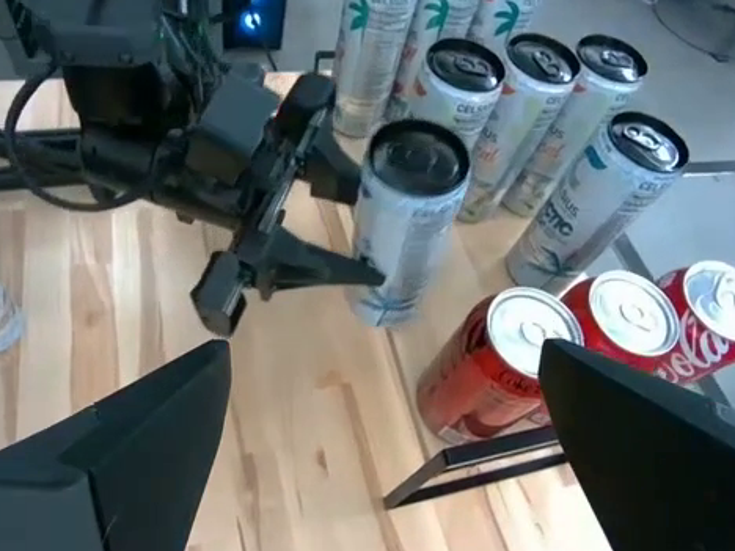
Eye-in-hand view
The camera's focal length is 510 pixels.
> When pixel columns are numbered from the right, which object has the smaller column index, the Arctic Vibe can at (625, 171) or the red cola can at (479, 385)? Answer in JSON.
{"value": "the Arctic Vibe can"}
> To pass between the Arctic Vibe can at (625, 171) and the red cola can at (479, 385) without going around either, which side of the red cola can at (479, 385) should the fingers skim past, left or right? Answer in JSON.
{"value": "right"}
